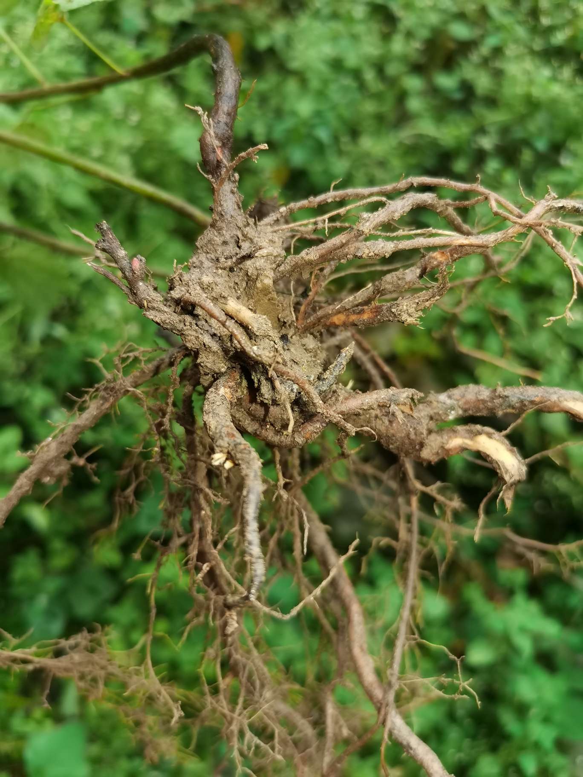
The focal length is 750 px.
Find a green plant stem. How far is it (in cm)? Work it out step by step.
Position in the image: (92, 47)
Opposite edges: (63, 19), (124, 75)
Apparent size = sqrt((124 - 63)^2 + (75 - 19)^2) = 83 px
Real size: about 3.4 cm
Distance = focal length * real size / apparent size = 750 * 3.4 / 83 = 30.7 cm
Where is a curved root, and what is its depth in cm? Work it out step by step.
Position in the image: (247, 465)
Opposite edges: (219, 379), (254, 598)
Apparent size = sqrt((254 - 219)^2 + (598 - 379)^2) = 222 px
Real size: about 6.6 cm
Distance = focal length * real size / apparent size = 750 * 6.6 / 222 = 22.3 cm
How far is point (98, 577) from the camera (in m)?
0.406
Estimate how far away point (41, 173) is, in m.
0.380
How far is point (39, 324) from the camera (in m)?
0.397
